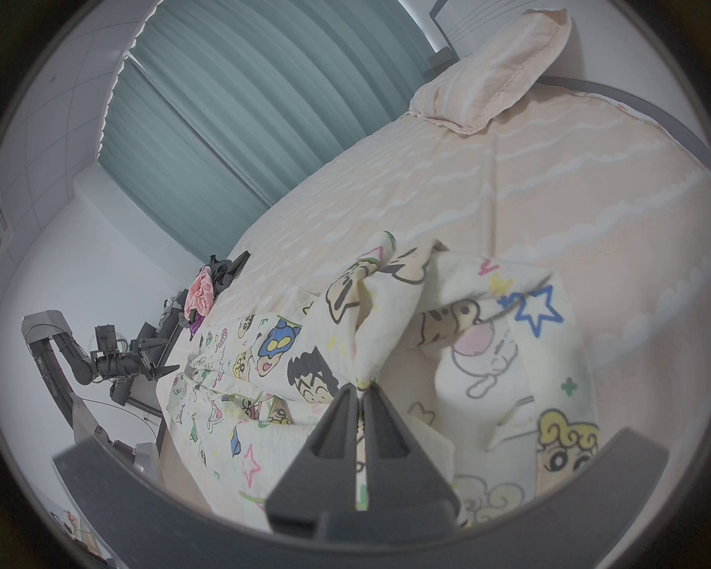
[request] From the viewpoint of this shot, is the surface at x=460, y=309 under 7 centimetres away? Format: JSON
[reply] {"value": false}
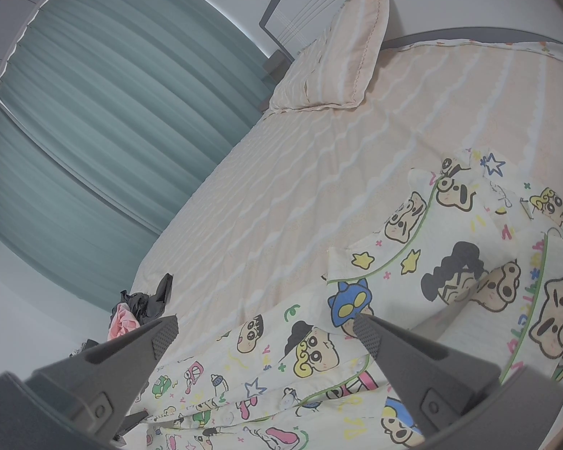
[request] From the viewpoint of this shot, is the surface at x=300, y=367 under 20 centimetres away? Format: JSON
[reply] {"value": true}
